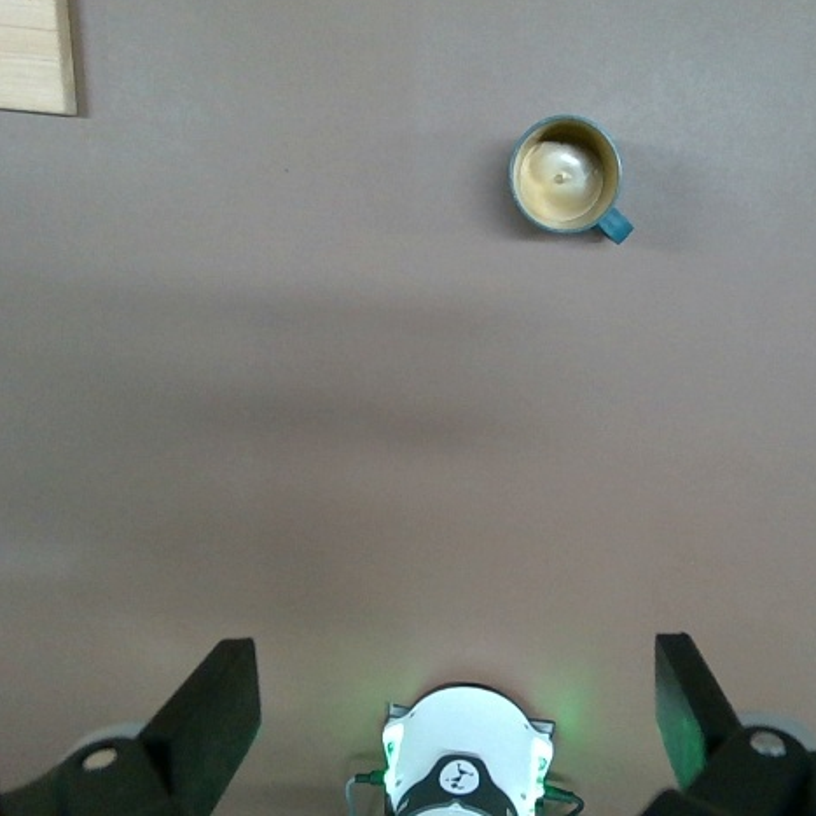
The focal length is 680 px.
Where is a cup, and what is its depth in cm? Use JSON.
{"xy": [563, 170], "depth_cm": 57.5}
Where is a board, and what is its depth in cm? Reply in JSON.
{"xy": [4, 25], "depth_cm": 55.3}
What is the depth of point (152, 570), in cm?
71.2
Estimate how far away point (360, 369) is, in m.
0.64
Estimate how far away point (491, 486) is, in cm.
66.2
